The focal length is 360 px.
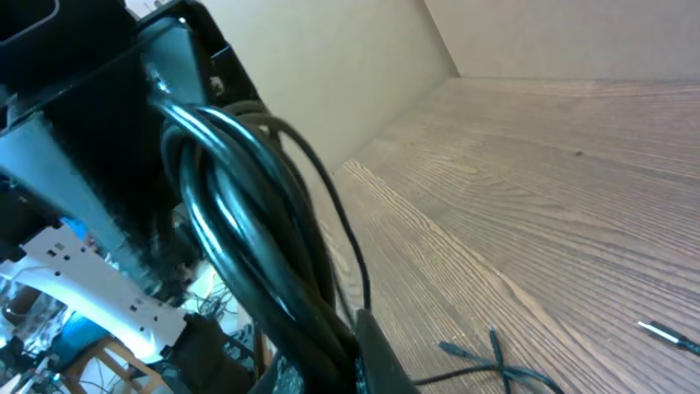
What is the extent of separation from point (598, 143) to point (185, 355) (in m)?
0.619

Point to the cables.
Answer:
(236,208)

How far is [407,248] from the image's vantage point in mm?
573

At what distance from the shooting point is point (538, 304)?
1.227 feet

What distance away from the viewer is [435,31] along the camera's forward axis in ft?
3.257

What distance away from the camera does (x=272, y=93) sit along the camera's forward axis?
92.6 cm

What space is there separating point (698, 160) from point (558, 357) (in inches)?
10.78

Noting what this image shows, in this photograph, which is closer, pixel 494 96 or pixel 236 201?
pixel 236 201

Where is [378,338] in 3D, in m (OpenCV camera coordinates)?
(0.007, 0.030, 0.074)

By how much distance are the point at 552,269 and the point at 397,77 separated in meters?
0.752

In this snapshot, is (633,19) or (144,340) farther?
(633,19)

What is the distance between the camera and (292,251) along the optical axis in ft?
0.253

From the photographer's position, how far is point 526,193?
0.504 meters

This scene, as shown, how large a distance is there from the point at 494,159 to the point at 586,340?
35.1 cm

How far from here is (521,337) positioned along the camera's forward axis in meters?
0.359

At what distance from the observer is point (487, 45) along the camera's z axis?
803mm

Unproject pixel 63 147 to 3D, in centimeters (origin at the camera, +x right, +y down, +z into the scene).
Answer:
(-9.4, -1.6, 11.6)

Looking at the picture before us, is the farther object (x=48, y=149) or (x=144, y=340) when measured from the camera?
(x=144, y=340)
